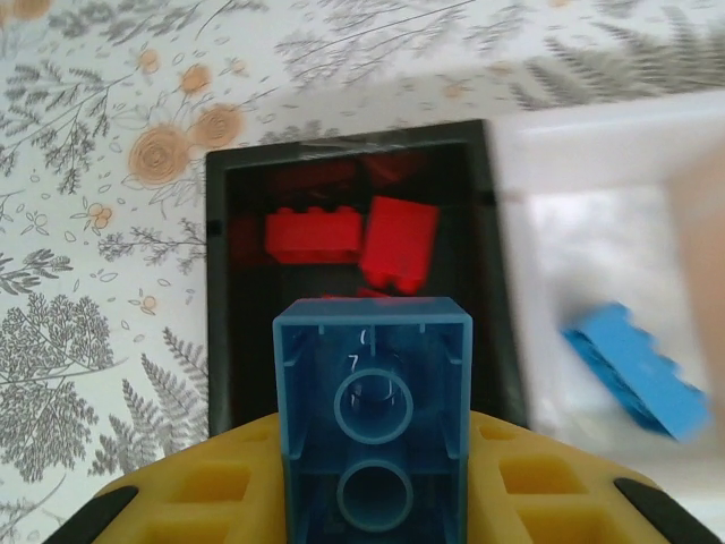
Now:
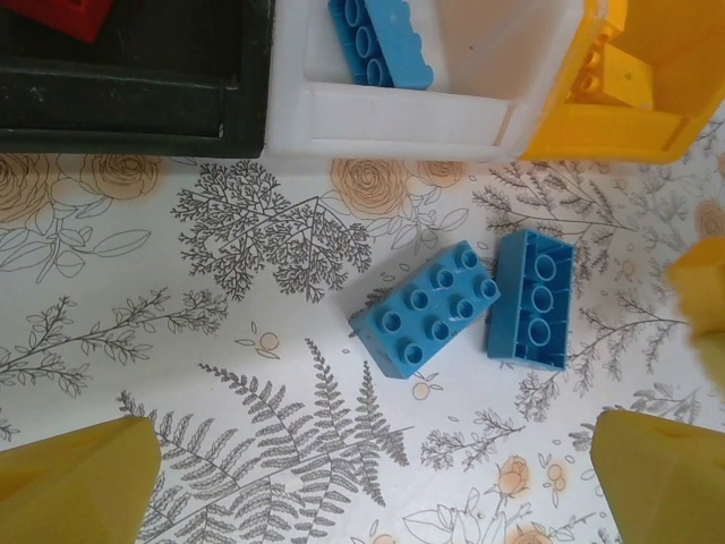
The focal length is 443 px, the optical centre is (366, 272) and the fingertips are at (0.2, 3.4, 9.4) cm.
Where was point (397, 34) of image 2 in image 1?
[656, 385]
